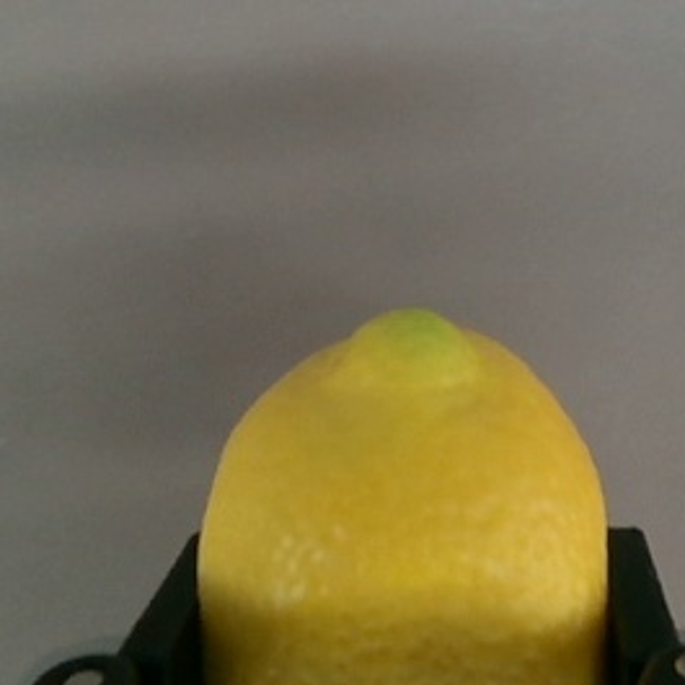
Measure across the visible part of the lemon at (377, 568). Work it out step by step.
Actual size ≈ 5.6 cm
Edges: (200, 568), (606, 568)
Size in the image = 606 - 200 = 406 px
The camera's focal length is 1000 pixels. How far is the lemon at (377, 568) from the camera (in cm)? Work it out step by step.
Distance from the camera = focal length × actual size / size in the image = 1000 × 5.6 / 406 = 13.8 cm
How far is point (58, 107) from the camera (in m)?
0.390
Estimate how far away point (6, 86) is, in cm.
38.9
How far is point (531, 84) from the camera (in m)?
0.386
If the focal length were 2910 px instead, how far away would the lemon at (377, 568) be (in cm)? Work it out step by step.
Distance from the camera = focal length × actual size / size in the image = 2910 × 5.6 / 406 = 40.1 cm
